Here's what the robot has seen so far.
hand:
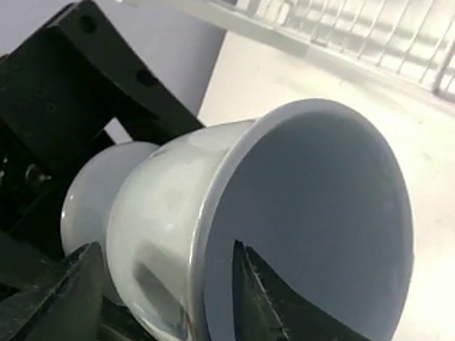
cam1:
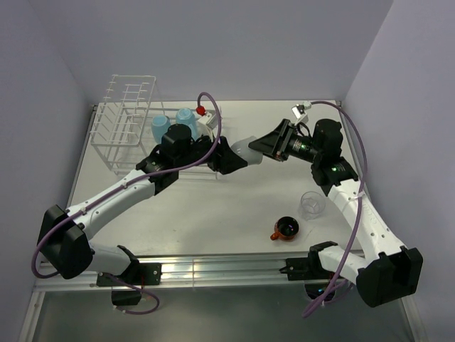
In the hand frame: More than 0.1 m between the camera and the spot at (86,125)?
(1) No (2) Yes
(2) Yes
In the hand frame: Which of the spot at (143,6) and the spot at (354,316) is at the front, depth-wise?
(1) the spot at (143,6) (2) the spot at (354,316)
(2) the spot at (354,316)
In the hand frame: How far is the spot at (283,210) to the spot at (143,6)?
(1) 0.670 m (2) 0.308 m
(1) 0.670 m
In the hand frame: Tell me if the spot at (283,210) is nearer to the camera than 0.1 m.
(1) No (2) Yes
(1) No
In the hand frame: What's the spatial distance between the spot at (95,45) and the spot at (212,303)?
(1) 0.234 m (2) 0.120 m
(2) 0.120 m
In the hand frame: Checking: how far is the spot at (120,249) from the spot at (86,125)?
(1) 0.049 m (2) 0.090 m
(2) 0.090 m
